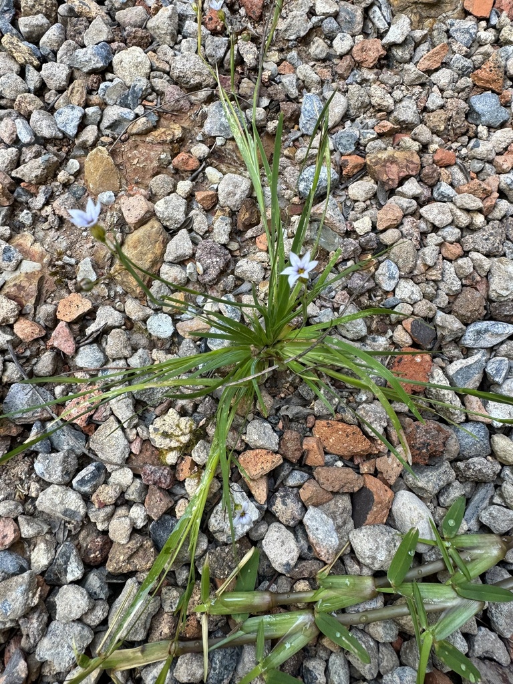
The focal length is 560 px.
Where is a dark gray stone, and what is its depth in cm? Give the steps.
Location: (474, 441)
Opposite edges: (464, 423), (480, 455)
Size in the image = √((480 - 464)² + (455 - 423)²) = 36 px
Real size ≈ 1.5 cm
Depth = focal length · real size / size in the image = 560 · 1.5 / 36 = 23.3 cm
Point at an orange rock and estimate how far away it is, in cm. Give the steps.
Location: (342, 439)
Opposite edges: (313, 427), (373, 451)
Size in the image = √((373 - 313)² + (451 - 427)²) = 65 px
Real size ≈ 2.7 cm
Depth = focal length · real size / size in the image = 560 · 2.7 / 65 = 23.3 cm
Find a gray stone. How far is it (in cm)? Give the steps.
Location: (412, 516)
Opposite edges: (398, 491), (429, 548)
Size in the image = √((429 - 398)² + (548 - 491)²) = 65 px
Real size ≈ 2.6 cm
Depth = focal length · real size / size in the image = 560 · 2.6 / 65 = 22.4 cm
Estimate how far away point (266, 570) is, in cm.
22.0
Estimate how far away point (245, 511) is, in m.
0.222
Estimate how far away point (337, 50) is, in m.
0.282
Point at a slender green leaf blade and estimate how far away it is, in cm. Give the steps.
Location: (403, 558)
Opposite edges: (392, 586), (416, 528)
Size in the image = √((416 - 392)² + (586 - 528)²) = 63 px
Real size ≈ 2.3 cm
Depth = focal length · real size / size in the image = 560 · 2.3 / 63 = 20.4 cm
